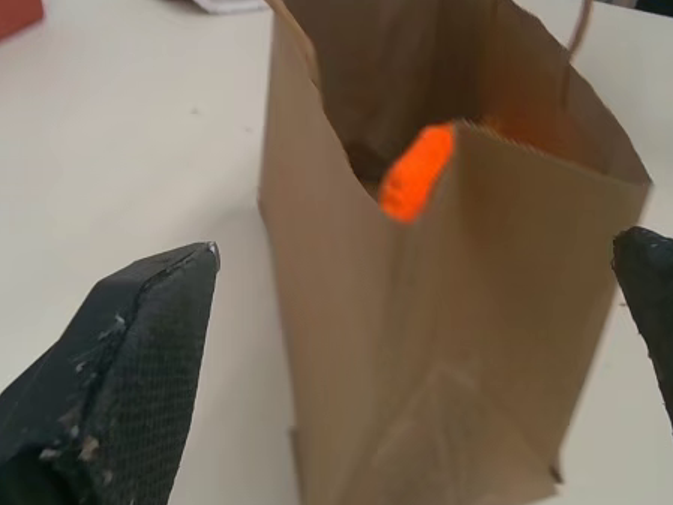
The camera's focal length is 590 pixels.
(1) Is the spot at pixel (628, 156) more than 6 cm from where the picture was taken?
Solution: yes
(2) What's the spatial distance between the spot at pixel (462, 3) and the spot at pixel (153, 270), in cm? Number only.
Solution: 24.2
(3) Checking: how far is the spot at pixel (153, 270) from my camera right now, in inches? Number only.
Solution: 3.3
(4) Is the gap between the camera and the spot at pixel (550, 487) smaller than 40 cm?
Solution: yes
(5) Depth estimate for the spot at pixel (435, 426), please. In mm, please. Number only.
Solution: 179
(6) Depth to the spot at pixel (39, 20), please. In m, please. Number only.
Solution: 0.538
